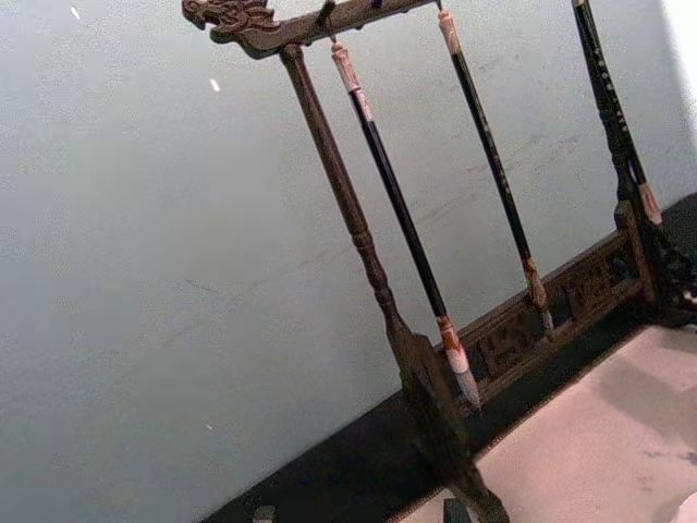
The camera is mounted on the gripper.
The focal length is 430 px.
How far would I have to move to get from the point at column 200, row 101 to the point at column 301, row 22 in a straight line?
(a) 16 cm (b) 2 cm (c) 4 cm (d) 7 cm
a
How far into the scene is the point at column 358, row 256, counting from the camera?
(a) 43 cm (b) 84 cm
a
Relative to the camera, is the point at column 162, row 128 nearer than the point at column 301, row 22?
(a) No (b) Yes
a
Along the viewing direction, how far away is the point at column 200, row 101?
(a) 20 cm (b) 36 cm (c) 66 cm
b
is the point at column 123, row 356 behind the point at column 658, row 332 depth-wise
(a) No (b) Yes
b
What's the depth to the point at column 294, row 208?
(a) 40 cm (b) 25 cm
a
